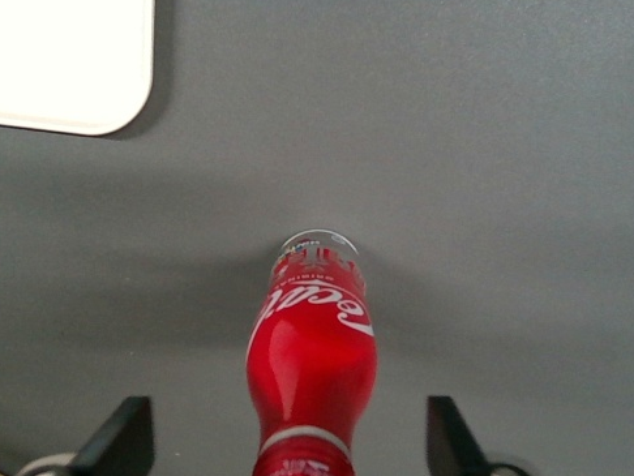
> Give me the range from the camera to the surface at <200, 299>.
304mm
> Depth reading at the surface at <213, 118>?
273mm
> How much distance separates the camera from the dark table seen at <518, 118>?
273mm
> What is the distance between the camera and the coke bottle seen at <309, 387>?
158mm
